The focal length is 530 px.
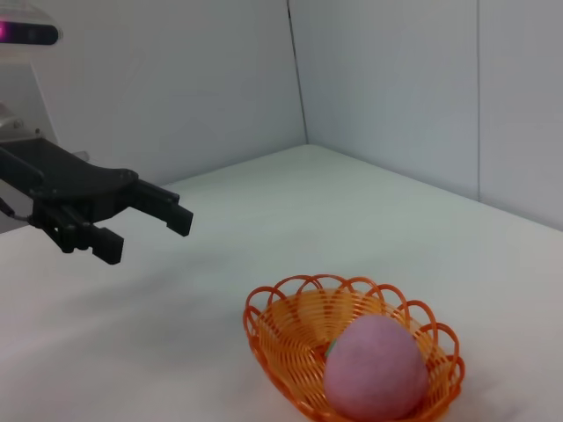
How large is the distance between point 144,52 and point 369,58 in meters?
0.328

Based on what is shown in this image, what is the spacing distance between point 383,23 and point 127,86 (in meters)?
0.379

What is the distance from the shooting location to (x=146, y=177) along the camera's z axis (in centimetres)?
84.5

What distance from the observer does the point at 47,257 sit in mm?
665

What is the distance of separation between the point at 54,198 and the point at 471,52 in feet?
1.459

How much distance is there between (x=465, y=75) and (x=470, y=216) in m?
0.156

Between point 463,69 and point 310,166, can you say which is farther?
point 310,166

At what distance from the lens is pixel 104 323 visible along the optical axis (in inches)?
19.70

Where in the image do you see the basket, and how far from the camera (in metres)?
(295, 330), 0.412 metres

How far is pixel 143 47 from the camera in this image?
788mm

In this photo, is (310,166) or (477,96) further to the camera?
(310,166)

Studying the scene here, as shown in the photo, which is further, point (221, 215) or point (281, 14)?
point (281, 14)

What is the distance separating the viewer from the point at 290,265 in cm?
54.4

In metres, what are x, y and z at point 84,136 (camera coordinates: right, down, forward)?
(-0.298, -0.111, 0.789)

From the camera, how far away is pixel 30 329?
513 mm

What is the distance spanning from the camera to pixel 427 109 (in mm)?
660

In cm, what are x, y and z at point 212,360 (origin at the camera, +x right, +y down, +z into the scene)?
(-5.9, 11.7, 42.2)

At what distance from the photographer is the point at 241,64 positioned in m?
0.858
